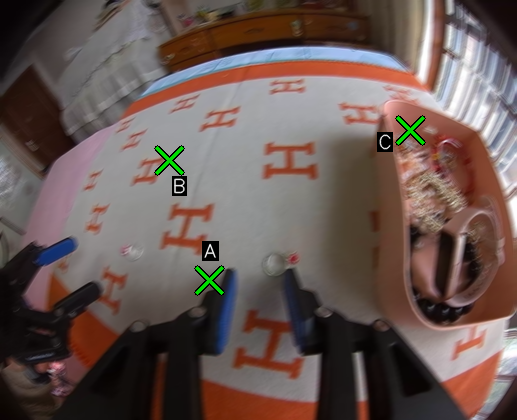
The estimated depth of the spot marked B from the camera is 20.9 cm.
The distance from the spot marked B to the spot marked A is 15.1 cm.
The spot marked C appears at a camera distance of 13.4 cm.
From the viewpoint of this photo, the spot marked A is 13.9 cm away.
